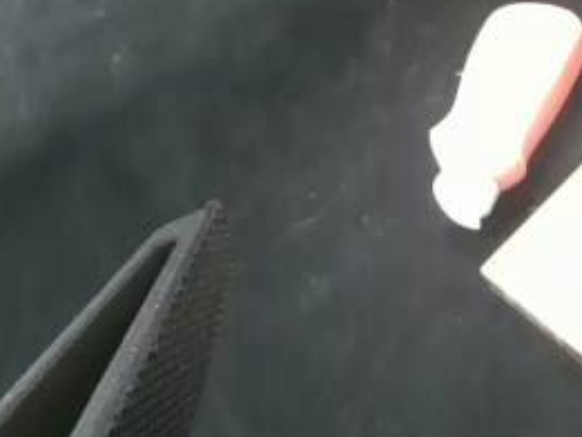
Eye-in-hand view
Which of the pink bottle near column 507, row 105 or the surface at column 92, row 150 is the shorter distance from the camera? the pink bottle near column 507, row 105
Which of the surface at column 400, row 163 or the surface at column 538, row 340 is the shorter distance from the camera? the surface at column 538, row 340
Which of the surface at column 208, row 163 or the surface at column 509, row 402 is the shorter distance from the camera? the surface at column 509, row 402
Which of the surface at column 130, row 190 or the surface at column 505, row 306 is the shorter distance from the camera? the surface at column 505, row 306
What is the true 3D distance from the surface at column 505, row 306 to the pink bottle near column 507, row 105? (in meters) approx. 0.092 metres
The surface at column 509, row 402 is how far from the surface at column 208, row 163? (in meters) approx. 0.244 metres
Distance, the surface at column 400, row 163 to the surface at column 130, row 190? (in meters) approx. 0.185 metres
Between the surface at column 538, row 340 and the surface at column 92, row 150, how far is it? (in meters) approx. 0.343 metres
